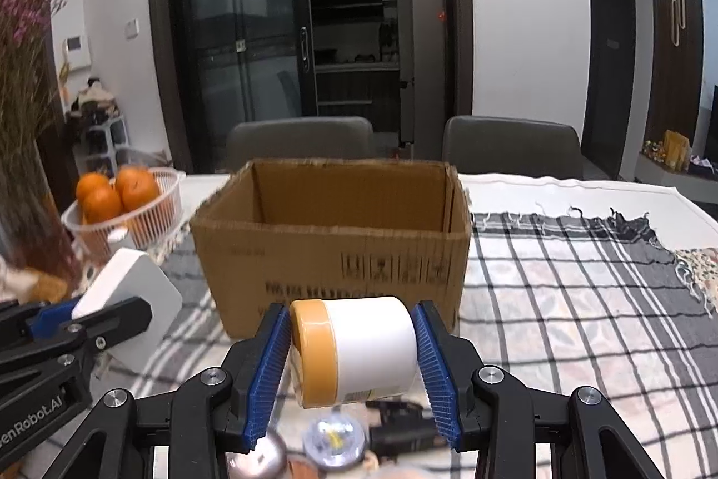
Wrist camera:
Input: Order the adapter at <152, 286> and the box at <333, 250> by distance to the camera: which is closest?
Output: the adapter
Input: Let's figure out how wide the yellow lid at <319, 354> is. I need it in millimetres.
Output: 13 millimeters
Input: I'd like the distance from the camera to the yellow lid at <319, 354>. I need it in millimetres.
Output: 100 millimeters
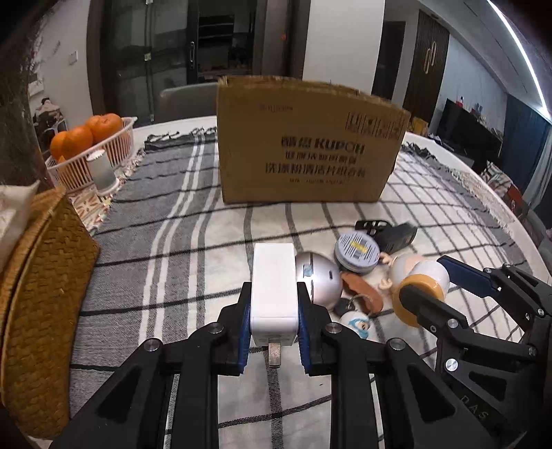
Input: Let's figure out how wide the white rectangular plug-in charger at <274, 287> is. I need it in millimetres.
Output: 22 millimeters
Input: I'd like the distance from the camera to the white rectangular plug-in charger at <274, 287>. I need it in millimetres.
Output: 102 millimeters
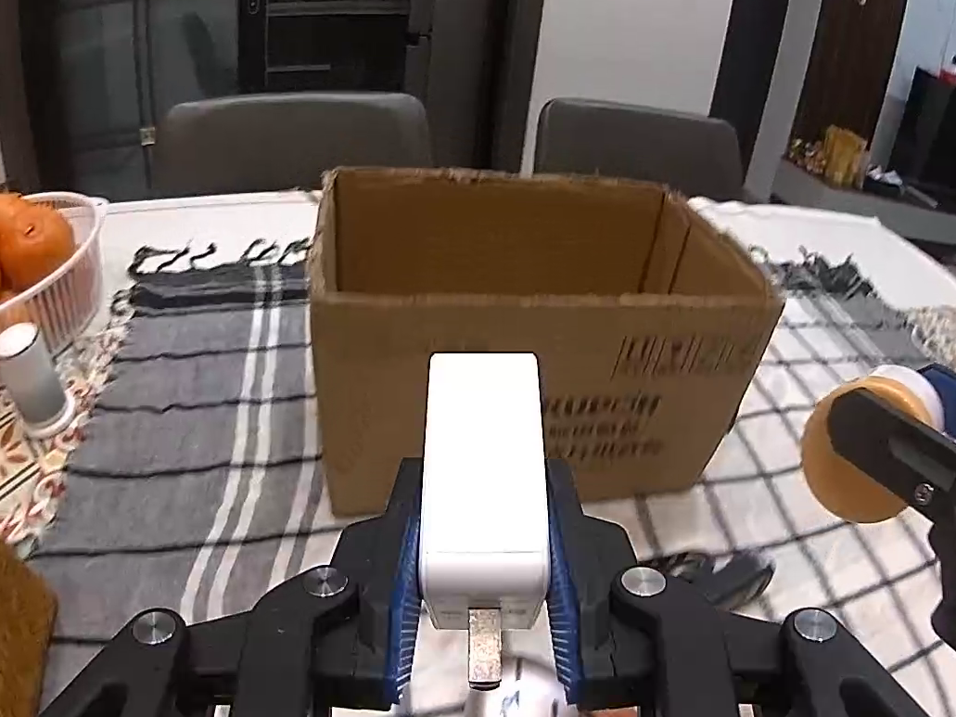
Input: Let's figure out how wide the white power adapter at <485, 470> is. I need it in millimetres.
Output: 22 millimeters
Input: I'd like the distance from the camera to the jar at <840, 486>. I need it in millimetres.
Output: 130 millimeters
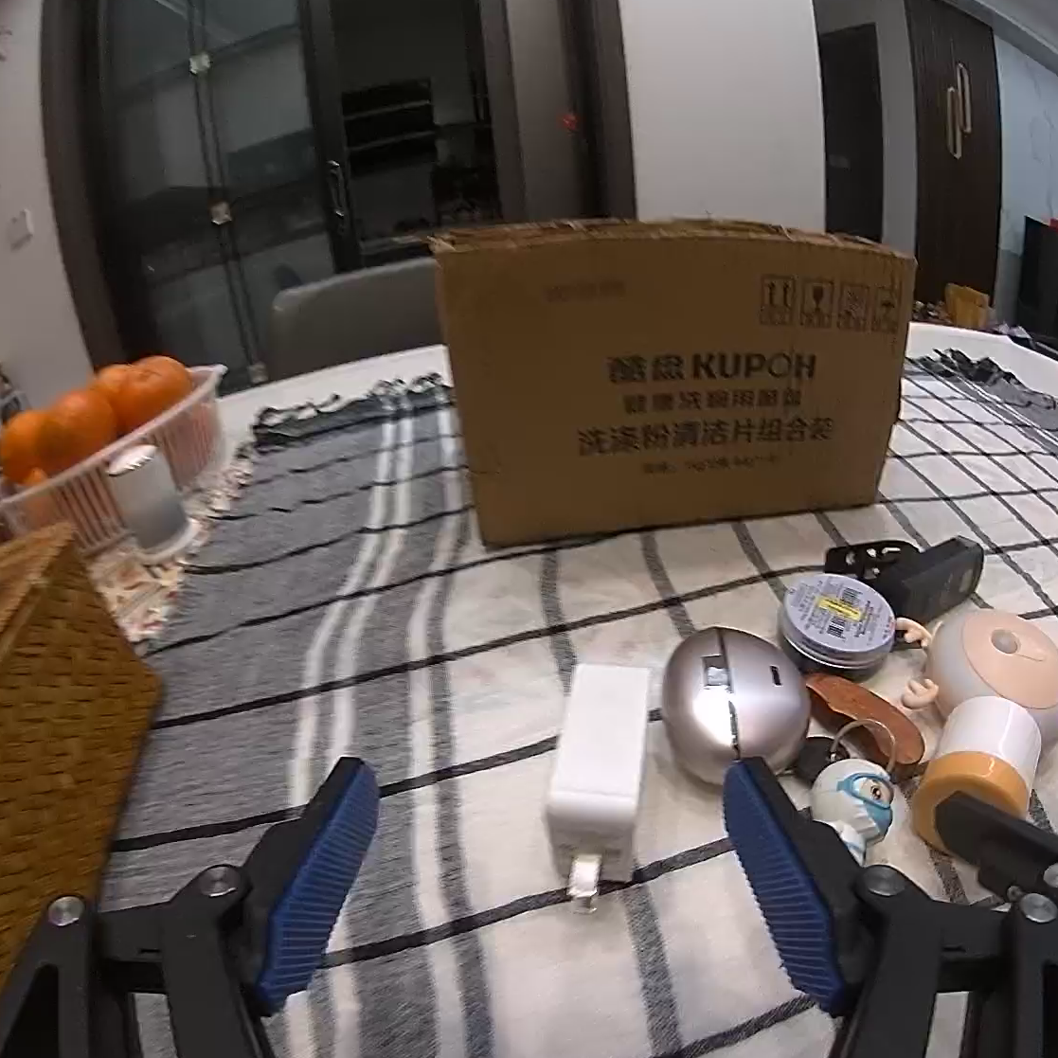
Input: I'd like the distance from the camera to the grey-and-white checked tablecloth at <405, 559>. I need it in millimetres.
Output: 296 millimeters
